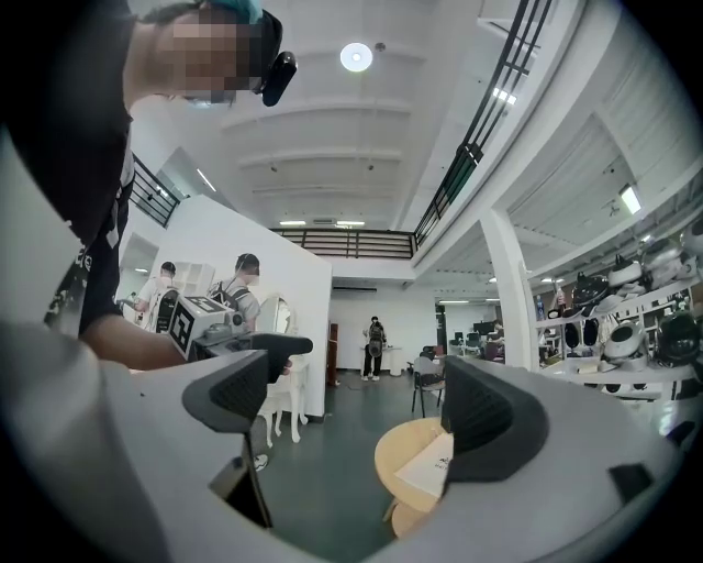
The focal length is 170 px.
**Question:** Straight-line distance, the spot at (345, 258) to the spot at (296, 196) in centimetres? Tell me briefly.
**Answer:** That's roughly 401cm.

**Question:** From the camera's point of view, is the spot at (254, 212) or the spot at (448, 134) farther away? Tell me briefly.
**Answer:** The spot at (254, 212) is deeper.

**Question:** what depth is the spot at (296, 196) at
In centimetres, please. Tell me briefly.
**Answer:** It's roughly 598cm from the lens.

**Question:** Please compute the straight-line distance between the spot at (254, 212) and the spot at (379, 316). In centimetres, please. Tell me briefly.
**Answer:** Around 656cm, point to point.

